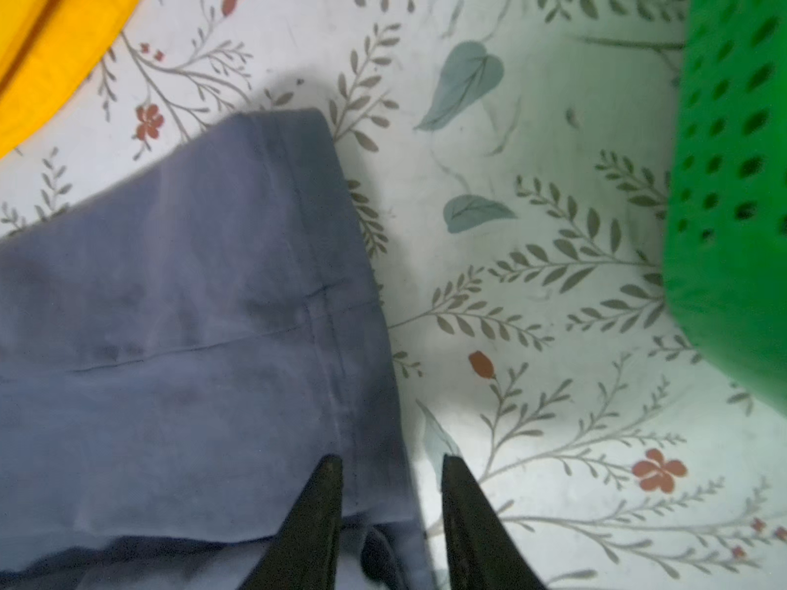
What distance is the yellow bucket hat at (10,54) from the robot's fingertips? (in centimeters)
20

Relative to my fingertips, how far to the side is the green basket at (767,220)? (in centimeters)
right by 6

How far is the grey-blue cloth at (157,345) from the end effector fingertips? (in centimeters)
9

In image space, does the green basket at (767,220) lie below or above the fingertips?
above

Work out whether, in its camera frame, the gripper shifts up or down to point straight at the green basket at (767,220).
up

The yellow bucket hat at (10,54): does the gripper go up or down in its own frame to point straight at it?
up

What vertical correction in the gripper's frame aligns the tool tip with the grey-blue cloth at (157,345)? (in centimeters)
up by 2

